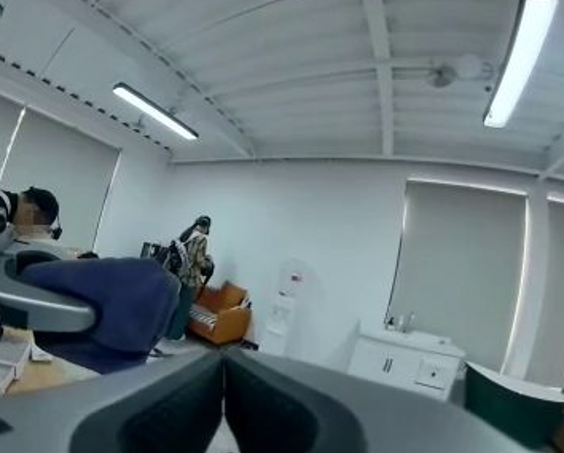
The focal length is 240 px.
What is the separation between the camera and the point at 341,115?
241.8 centimetres

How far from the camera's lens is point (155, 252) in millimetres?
3478

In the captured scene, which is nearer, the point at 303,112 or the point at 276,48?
the point at 276,48

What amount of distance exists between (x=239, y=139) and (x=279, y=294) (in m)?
2.028

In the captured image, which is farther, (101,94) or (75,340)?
(101,94)

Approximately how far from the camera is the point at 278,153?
3266mm

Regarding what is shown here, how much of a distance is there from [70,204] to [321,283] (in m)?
3.672

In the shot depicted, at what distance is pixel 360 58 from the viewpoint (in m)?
1.628

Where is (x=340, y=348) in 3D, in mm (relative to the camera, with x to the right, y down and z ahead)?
(701, 1365, 2600)

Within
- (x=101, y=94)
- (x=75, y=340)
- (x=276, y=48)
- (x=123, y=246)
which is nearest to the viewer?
(x=75, y=340)

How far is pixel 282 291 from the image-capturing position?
2788 millimetres

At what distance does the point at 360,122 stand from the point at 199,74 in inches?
66.71

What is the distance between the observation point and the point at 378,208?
2.825m

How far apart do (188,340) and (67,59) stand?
3547mm

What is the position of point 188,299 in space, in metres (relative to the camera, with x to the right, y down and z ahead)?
(-1.033, 0.834, 2.507)

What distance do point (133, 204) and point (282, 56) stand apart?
3.238m

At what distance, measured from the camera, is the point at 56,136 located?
2.358 m

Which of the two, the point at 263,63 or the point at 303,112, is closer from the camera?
the point at 263,63

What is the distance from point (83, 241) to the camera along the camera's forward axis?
9.427 feet

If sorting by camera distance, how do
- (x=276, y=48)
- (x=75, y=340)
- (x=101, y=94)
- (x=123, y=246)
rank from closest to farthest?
1. (x=75, y=340)
2. (x=276, y=48)
3. (x=101, y=94)
4. (x=123, y=246)

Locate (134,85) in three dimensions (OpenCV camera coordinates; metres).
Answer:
(-1.597, -1.656, 2.172)

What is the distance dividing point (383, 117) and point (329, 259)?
1614 mm

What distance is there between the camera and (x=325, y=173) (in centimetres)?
311.0
